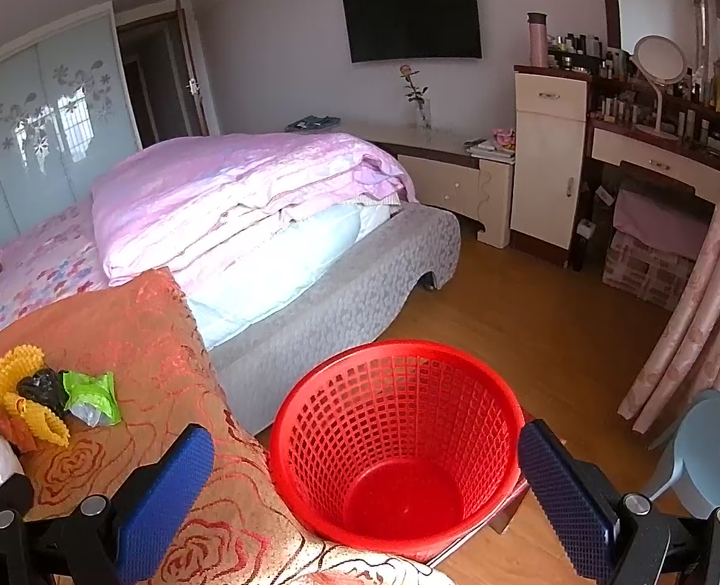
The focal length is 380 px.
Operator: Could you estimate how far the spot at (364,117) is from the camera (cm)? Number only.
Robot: 233
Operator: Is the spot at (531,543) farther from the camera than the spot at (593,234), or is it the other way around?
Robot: spot at (593,234)
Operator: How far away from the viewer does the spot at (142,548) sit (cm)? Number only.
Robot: 6
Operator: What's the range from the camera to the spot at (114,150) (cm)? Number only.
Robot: 285
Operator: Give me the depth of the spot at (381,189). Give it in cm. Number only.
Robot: 113
